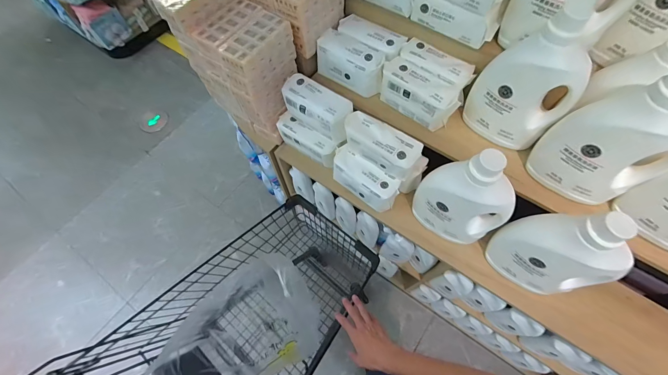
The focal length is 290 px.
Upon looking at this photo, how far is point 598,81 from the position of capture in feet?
2.115

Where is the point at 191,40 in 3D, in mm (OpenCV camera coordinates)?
(-352, -364, 729)

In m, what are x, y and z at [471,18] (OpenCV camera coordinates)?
(0.305, -0.374, 0.652)

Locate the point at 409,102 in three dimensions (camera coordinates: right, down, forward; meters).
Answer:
(0.193, -0.216, 0.751)

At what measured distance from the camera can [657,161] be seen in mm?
543

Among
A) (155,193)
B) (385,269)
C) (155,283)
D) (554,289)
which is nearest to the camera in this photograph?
(554,289)

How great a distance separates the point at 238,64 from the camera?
26.22 inches

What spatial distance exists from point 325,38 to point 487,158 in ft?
1.739

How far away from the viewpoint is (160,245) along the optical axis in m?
1.536

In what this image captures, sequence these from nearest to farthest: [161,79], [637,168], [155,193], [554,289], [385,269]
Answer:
1. [637,168]
2. [554,289]
3. [385,269]
4. [155,193]
5. [161,79]

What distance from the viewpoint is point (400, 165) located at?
26.24 inches

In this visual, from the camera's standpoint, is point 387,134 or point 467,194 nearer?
point 467,194

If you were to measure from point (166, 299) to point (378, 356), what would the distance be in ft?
1.661

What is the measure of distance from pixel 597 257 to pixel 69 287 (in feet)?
6.390

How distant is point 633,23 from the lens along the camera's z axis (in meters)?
0.582

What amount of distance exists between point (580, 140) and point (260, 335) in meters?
0.998

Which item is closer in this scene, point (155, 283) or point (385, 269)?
point (385, 269)

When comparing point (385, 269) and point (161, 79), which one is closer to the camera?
point (385, 269)

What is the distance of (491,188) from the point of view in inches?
22.71

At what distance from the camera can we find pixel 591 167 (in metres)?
0.582

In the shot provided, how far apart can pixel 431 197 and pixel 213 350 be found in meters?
0.791

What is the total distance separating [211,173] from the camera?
168.6 cm

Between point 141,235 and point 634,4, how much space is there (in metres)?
1.951
